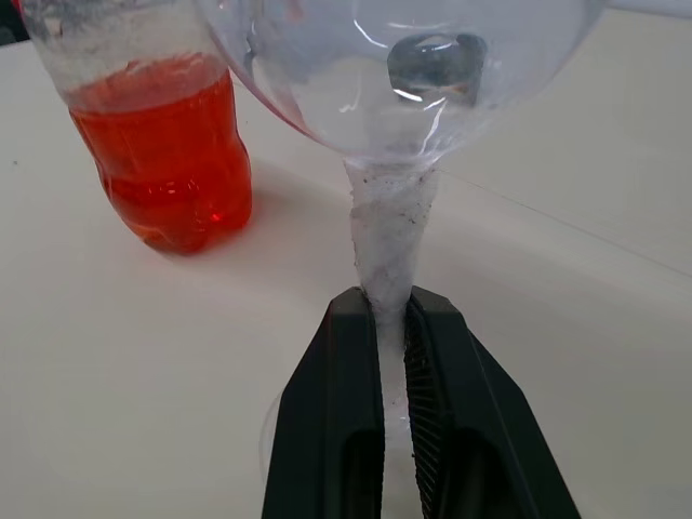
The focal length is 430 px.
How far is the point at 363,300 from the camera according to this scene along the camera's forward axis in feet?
0.272

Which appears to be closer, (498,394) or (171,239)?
(498,394)

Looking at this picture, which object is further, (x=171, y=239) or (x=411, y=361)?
(x=171, y=239)

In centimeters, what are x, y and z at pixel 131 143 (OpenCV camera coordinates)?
(-7.9, -4.4, 16.0)

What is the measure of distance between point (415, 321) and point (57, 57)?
149 mm

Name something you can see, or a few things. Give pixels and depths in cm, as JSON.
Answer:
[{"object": "red-orange drink", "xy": [165, 161], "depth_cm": 16.8}]

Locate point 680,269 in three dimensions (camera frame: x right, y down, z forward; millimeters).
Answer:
(147, 5, 181)

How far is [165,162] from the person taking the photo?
168mm

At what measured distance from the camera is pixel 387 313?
3.38 inches

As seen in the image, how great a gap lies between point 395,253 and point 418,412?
2.9 cm

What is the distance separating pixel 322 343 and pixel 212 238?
14.2cm

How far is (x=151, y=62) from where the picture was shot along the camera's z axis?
0.147m

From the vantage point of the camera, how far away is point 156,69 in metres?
0.149

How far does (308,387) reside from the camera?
0.214 feet

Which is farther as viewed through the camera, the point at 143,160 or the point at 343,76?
the point at 143,160

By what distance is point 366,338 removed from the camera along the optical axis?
0.235 ft

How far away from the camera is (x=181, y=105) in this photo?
0.521ft
